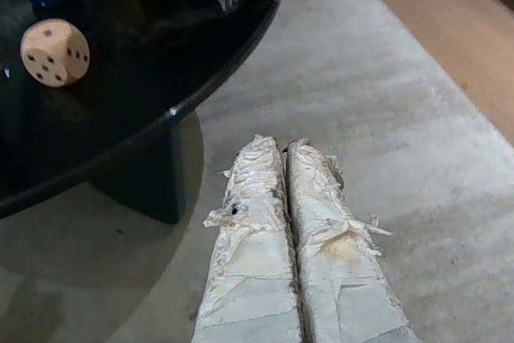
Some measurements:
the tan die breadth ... 6.6 centimetres
